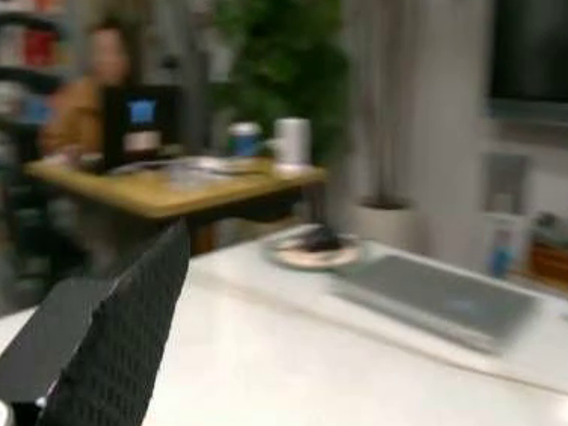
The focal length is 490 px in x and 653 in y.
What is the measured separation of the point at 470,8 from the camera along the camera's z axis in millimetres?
2478

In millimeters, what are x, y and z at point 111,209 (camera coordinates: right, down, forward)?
(-669, -11, 2031)

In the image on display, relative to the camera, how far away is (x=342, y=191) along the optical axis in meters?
3.308

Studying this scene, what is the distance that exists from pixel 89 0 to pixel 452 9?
6.903 feet

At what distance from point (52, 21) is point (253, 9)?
3.663 ft

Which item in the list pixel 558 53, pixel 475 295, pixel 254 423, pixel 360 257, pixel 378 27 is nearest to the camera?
pixel 254 423

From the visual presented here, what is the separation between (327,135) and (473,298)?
236.3 cm

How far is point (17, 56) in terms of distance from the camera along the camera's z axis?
2994mm

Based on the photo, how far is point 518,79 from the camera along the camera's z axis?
7.272 ft

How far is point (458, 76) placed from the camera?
2.578m

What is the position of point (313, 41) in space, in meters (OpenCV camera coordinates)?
(0.179, -0.726, 2.780)

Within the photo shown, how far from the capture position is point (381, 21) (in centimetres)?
271.6

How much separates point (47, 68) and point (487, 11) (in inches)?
94.64

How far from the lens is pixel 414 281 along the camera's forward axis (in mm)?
829

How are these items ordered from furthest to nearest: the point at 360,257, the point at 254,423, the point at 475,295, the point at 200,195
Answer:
the point at 200,195
the point at 360,257
the point at 475,295
the point at 254,423

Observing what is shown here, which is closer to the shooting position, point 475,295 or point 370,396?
point 370,396

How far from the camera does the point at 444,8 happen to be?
2591mm

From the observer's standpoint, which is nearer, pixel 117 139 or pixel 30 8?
pixel 117 139

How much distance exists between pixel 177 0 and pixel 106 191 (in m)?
2.152

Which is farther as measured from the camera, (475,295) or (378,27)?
(378,27)

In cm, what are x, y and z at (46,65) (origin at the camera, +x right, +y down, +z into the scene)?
(-131.6, -61.9, 294.3)

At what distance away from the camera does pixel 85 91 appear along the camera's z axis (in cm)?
238.8

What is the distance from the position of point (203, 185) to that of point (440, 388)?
1.289 metres
